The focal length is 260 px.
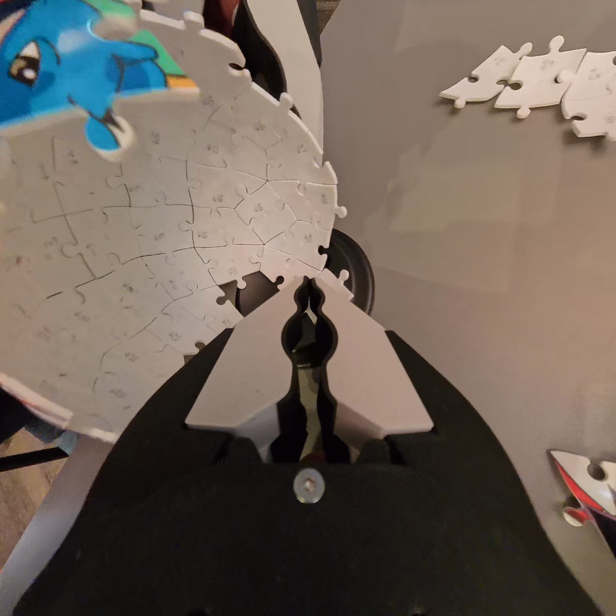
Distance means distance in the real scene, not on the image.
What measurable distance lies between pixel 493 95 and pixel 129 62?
6.98 inches

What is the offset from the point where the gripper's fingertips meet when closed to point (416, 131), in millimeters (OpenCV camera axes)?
(66, -93, 5)

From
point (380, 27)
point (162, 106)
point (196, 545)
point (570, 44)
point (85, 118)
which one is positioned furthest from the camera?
point (380, 27)

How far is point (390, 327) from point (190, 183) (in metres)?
0.12

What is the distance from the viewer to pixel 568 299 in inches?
4.50

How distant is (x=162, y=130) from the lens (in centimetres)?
9.8

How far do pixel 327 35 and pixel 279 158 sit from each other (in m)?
0.17

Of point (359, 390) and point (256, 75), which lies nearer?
point (359, 390)

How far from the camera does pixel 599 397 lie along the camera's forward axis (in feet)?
0.34

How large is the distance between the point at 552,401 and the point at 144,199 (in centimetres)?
19.5

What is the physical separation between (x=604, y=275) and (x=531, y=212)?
4.0 cm

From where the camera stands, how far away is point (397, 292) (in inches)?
5.55

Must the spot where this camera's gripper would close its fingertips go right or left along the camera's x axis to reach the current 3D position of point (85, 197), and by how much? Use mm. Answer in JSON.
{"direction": "left", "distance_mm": 80}

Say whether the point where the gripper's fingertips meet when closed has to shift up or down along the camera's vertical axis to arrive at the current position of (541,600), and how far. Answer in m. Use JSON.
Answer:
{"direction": "down", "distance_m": 0.057}

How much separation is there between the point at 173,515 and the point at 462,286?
0.14 meters

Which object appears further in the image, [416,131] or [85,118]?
[416,131]

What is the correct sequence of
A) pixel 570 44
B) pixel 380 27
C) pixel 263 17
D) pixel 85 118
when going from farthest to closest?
pixel 380 27, pixel 570 44, pixel 263 17, pixel 85 118

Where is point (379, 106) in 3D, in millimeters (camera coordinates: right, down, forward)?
(47, -133, 171)

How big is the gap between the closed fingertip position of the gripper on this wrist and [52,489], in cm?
25.2

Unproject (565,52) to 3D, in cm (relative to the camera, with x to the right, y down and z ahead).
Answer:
(13.0, -12.9, 13.1)

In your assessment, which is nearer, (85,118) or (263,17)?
(85,118)

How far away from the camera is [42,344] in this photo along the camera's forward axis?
0.252 feet

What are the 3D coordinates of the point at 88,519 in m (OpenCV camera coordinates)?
(-0.041, 0.039, 0.048)

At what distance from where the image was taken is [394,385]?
0.246 feet

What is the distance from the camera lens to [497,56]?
14.6 centimetres

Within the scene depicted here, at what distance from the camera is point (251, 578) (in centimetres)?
3.9

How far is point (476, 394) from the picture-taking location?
11.8cm
